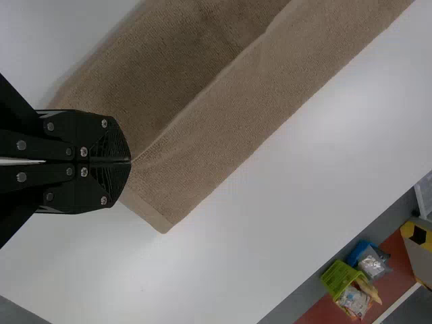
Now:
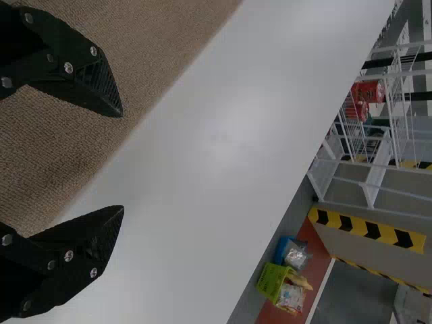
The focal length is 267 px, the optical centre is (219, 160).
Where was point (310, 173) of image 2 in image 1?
[418, 184]
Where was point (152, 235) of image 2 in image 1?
[253, 212]
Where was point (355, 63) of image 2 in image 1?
out of view
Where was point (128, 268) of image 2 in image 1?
[231, 230]
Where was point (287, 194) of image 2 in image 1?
[377, 207]
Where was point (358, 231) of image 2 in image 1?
out of view
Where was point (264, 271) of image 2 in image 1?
[333, 267]
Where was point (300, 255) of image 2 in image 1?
[378, 265]
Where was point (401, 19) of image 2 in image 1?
out of view
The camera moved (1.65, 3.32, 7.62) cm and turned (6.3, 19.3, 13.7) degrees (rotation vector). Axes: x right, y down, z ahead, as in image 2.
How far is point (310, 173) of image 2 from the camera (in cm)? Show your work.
Match in image 1: (418, 184)
Lens distortion: small
With the camera's turn undone = (418, 184) rotated by (-6.3, -19.3, -13.7) degrees = (307, 177)
Shift in y = 177 − 173 = 4 px, too small to triangulate
Estimated depth ≈ 204.2 cm
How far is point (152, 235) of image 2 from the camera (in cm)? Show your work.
Match in image 1: (253, 212)
Lens distortion: small
With the camera's turn undone = (253, 212) rotated by (-6.3, -19.3, -13.7) degrees = (178, 245)
Shift in x = 178 − 152 = 26 px
Pixels from centre = 178 − 219 = -41 px
Depth = (focal length × move right − pixels from centre × move ahead) / shift = (267 × 1.65 − (-41) × 7.62) / 26 = (440.55 − (-312.42)) / 26 = 752.97 / 26 = 29.0 cm
